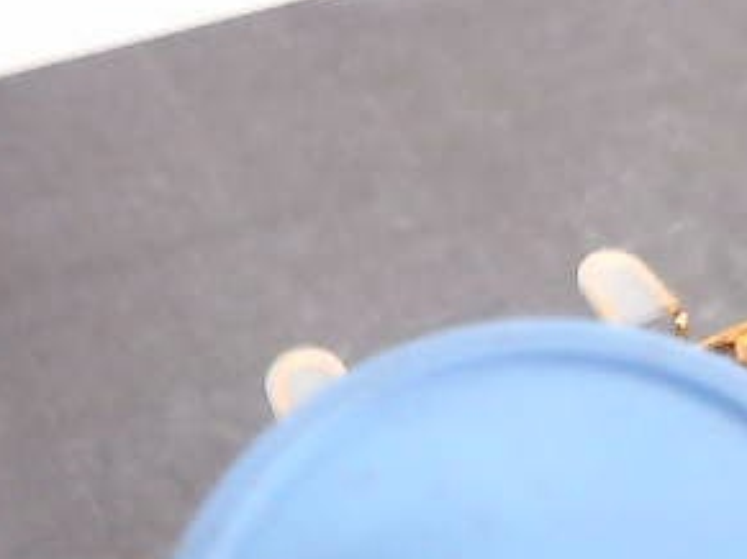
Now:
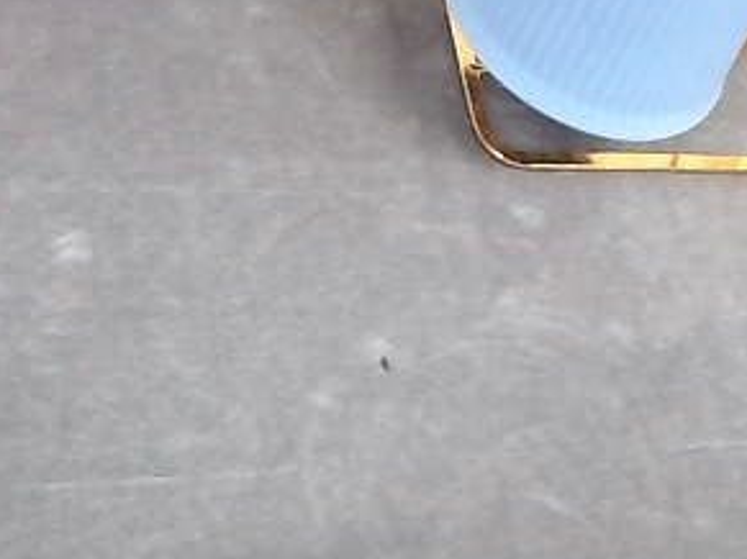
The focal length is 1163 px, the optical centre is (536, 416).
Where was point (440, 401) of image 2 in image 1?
out of view
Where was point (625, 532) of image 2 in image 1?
out of view
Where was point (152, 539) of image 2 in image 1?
out of view
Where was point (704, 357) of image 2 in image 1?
out of view
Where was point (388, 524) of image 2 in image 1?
out of view
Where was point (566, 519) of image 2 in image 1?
out of view
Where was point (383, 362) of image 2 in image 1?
out of view
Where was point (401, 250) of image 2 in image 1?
out of view
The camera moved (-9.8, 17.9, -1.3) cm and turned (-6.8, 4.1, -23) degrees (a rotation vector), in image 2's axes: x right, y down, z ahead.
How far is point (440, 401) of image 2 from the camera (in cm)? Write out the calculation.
In image 1: out of view, so can't triangulate
Depth by eye: about 30.6 cm
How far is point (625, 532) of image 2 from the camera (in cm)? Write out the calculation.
In image 1: out of view, so can't triangulate
Depth by eye: about 30.9 cm
